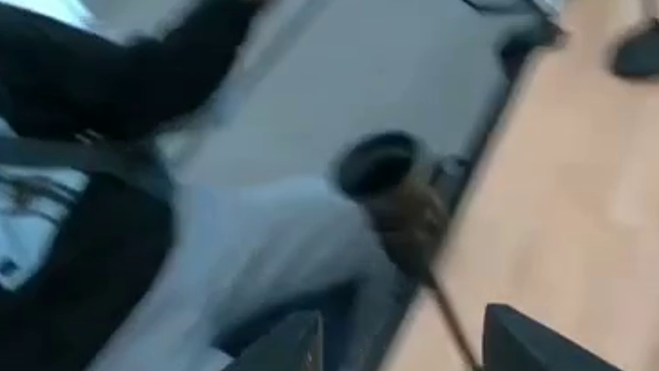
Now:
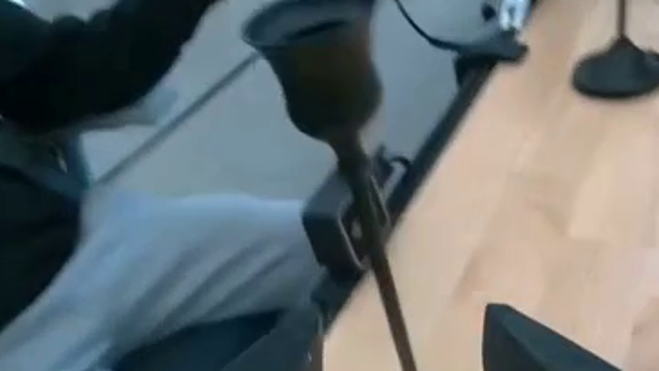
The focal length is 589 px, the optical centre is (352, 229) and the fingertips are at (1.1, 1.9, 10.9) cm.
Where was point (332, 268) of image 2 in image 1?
[400, 265]
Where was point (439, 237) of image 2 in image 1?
[492, 232]
